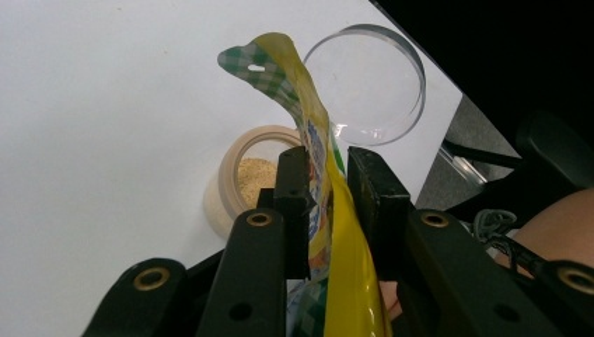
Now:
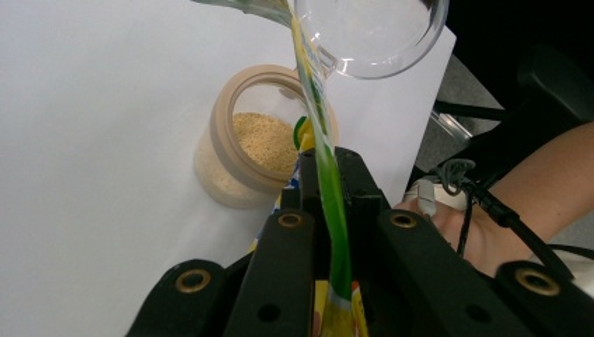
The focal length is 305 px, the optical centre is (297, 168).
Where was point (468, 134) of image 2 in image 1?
[483, 179]
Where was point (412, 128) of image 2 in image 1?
[412, 179]
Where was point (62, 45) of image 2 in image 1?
[104, 90]
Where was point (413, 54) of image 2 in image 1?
[398, 129]
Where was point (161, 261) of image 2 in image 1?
hidden
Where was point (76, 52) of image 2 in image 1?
[115, 97]
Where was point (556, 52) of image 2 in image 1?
[555, 119]
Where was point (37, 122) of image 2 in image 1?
[75, 155]
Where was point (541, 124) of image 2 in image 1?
[539, 185]
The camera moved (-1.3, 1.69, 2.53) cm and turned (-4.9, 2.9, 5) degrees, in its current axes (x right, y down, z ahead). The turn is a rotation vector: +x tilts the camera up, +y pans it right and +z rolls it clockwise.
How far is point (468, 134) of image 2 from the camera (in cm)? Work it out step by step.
In image 1: (483, 179)
Lens distortion: small
Corrected for the turn = (483, 179) rotated by (4.9, -2.9, -5) degrees = (462, 138)
Shift in x = 462 − 468 = -6 px, too small to triangulate
Depth ≈ 137.3 cm
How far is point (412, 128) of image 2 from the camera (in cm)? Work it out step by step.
In image 1: (412, 179)
Lens distortion: small
Corrected for the turn = (412, 179) rotated by (4.9, -2.9, -5) degrees = (394, 144)
Shift in x = 394 − 412 = -18 px
Pixels from centre = 394 − 297 = 97 px
Depth = (focal length × move right − pixels from centre × move ahead) / shift = (305 × (-1.3) − 97 × 2.53) / (-18) = (-396.5 − 245.41) / (-18) = -641.91 / (-18) = 35.7 cm
